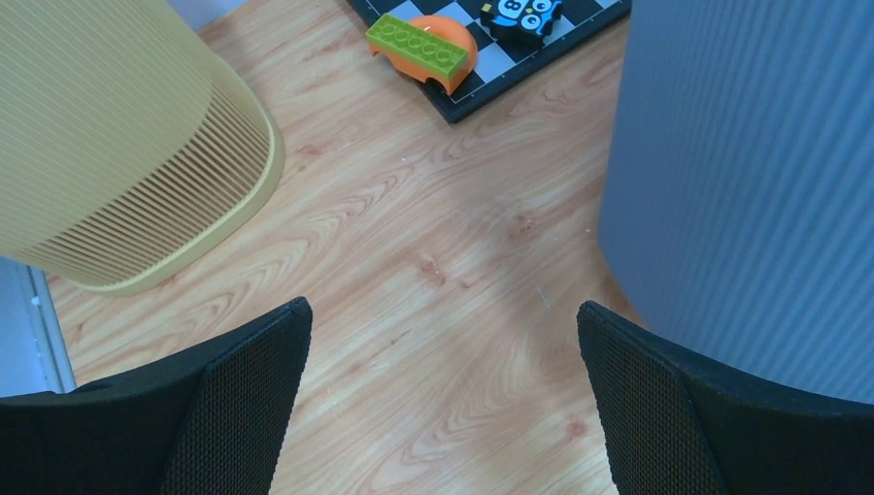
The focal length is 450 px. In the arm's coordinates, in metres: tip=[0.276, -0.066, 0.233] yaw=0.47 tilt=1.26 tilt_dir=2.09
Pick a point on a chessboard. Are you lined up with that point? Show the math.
Chessboard: pixel (508, 62)
Spot straight below the gripper: (487, 379)
Error right in the image ≈ 0.028 m
Error up in the image ≈ 0.292 m
Image right, in the arm's axes = (cos(yaw), sin(yaw)) = (cos(0.47), sin(0.47)) = (0.892, 0.453)
Image up, in the arm's axes = (-sin(yaw), cos(yaw)) = (-0.453, 0.892)
Move = error right × image right + error up × image up = 0.028 × (0.892, 0.453) + 0.292 × (-0.453, 0.892) = (-0.107, 0.273) m
Target = tip + move = (0.276, -0.066) + (-0.107, 0.273) = (0.169, 0.207) m
Distance to move = √((-0.107)² + 0.273²) = 0.293 m
Lined up (within 0.02 m)? 0.293 ≥ 0.02, so no
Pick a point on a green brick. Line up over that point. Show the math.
Green brick: pixel (405, 40)
Spot straight below the gripper: (487, 379)
Error right in the image ≈ -0.065 m
Error up in the image ≈ 0.296 m
Image right, in the arm's axes = (cos(yaw), sin(yaw)) = (cos(0.47), sin(0.47)) = (0.892, 0.453)
Image up, in the arm's axes = (-sin(yaw), cos(yaw)) = (-0.453, 0.892)
Move = error right × image right + error up × image up = -0.065 × (0.892, 0.453) + 0.296 × (-0.453, 0.892) = (-0.192, 0.235) m
Target = tip + move = (0.276, -0.066) + (-0.192, 0.235) = (0.084, 0.169) m
Distance to move = √((-0.192)² + 0.235²) = 0.303 m
Lined up before moving (within 0.02 m)? 0.303 ≥ 0.02, so no
